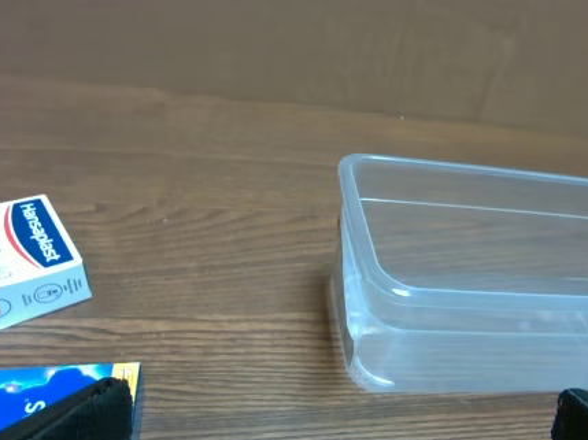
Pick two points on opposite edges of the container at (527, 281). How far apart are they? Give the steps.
True size: about 15.4 cm
Edges: (553, 174), (553, 389)
Size in the image = 389 - 174 = 215 px
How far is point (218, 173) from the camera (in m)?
0.431
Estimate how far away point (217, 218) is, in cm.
37.7
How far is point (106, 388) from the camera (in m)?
0.086
